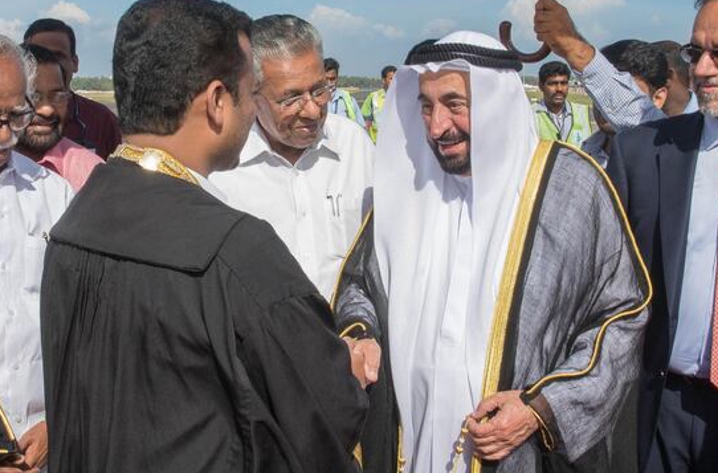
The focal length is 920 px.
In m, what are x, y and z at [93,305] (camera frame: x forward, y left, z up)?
(1.89, 0.55, -0.14)

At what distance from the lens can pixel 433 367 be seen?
3.05m

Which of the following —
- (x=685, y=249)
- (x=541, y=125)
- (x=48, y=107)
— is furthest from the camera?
(x=541, y=125)

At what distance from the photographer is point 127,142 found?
2038mm

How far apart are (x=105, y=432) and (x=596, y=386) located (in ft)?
5.30

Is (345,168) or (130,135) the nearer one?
(130,135)

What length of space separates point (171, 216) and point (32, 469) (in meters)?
1.43

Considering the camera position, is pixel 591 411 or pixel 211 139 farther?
pixel 591 411

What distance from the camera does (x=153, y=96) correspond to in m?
1.97

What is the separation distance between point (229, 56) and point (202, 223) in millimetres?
421

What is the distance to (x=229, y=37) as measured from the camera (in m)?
2.02

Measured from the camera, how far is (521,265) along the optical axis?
2.95 meters

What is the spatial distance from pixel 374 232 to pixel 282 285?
159 centimetres

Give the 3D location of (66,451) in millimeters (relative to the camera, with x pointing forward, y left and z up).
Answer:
(1984, 644, -473)

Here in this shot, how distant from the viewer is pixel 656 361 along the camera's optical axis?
331cm

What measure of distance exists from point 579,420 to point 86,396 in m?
1.59

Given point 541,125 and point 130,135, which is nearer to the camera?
point 130,135

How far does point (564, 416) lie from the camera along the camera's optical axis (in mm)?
2821

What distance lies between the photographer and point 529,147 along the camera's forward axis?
10.3ft

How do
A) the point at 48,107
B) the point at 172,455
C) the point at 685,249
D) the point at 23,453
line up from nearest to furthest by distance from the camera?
the point at 172,455 < the point at 23,453 < the point at 685,249 < the point at 48,107

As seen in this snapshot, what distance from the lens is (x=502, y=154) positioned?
308cm

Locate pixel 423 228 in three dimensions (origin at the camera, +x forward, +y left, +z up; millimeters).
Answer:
(3251, -222, 27)

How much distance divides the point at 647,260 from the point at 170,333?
215 centimetres
